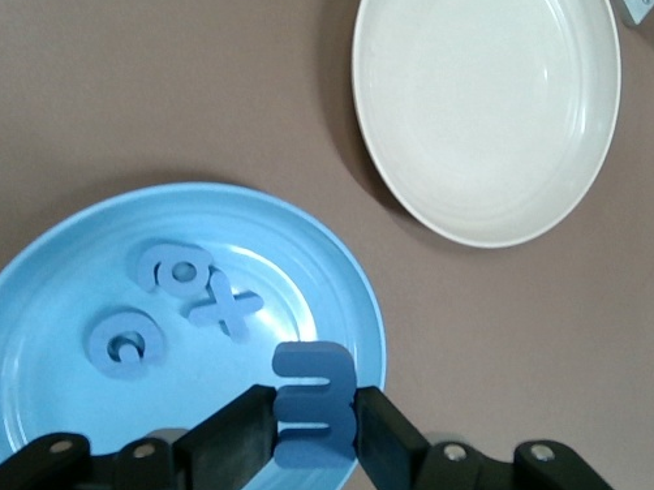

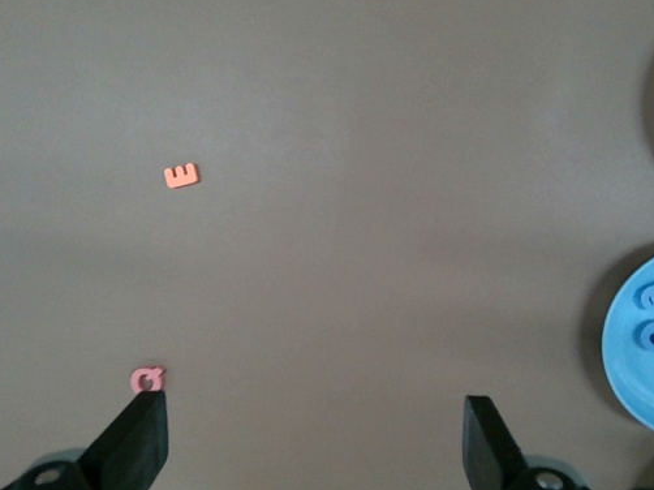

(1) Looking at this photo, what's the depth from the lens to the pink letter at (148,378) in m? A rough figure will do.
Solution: 0.55 metres
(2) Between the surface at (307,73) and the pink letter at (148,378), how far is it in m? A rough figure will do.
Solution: 0.36 metres
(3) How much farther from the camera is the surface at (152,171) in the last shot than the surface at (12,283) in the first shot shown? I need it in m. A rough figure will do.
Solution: 0.32 metres
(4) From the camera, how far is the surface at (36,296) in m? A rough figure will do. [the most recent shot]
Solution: 0.56 metres
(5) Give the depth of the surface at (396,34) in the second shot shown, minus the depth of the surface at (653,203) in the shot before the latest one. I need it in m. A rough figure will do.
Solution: 0.10 metres
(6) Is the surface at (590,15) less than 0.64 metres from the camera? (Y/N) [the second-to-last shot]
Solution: Y
